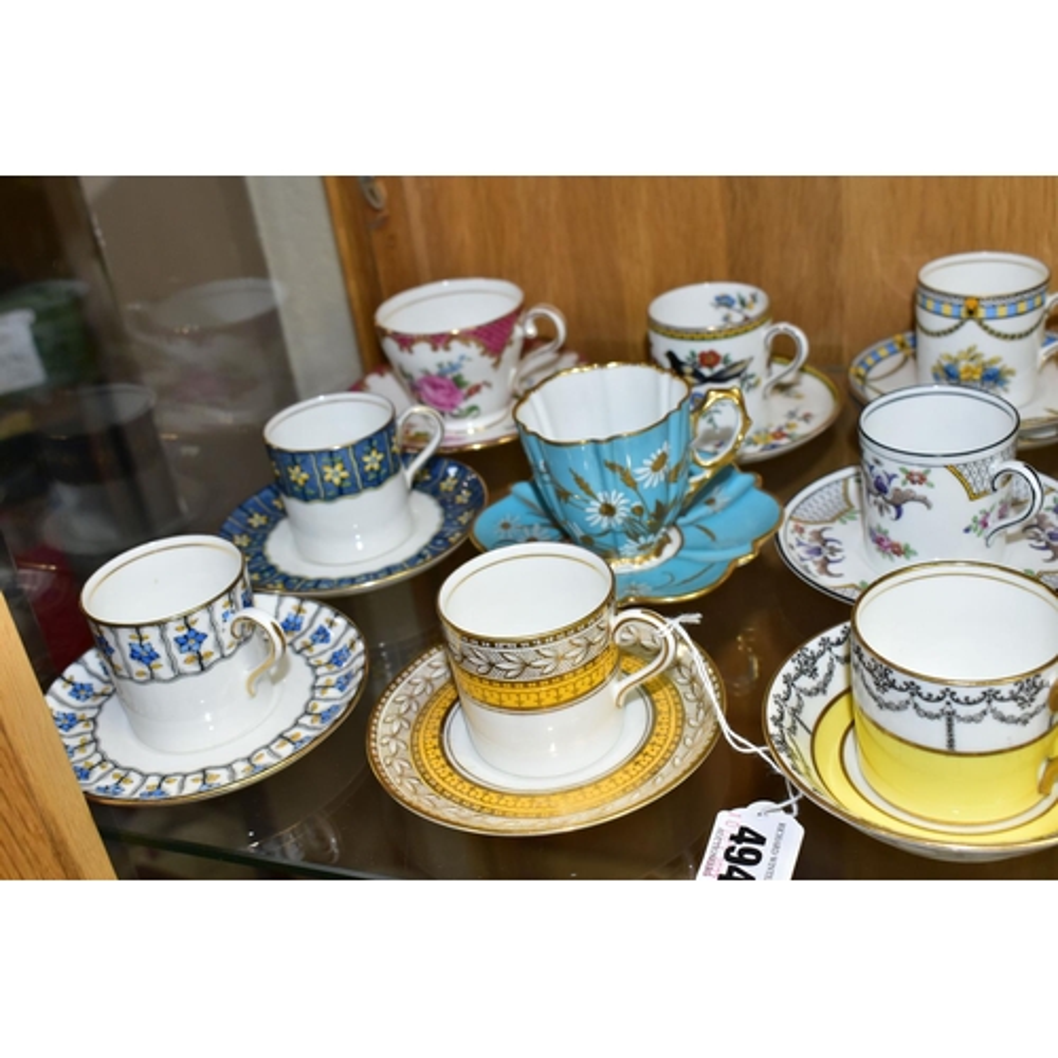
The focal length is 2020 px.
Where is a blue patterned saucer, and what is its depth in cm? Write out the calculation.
Location: (231, 760)
Edges: (70, 764), (367, 667)
Apparent span = √((367 - 70)² + (764 - 667)²) = 312 px
Real span ≈ 10.9 cm
Depth = focal length × real span / apparent span = 2020 × 10.9 / 312 = 70.6 cm
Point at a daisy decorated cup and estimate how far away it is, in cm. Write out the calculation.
Location: (621, 453)
Edges: (515, 417), (707, 483)
Apparent span = √((707 - 515)² + (483 - 417)²) = 203 px
Real span ≈ 7.5 cm
Depth = focal length × real span / apparent span = 2020 × 7.5 / 203 = 74.6 cm
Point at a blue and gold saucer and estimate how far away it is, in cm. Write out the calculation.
Location: (686, 553)
Edges: (470, 536), (771, 536)
Apparent span = 771 - 470 = 301 px
Real span ≈ 11.3 cm
Depth = focal length × real span / apparent span = 2020 × 11.3 / 301 = 75.8 cm
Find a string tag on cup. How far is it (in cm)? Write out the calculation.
Location: (754, 824)
Edges: (692, 614), (767, 881)
Apparent span = √((767 - 692)² + (881 - 614)²) = 277 px
Real span ≈ 8.9 cm
Depth = focal length × real span / apparent span = 2020 × 8.9 / 277 = 64.9 cm
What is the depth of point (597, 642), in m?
0.650
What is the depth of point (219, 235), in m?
0.859
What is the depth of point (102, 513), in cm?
78.0
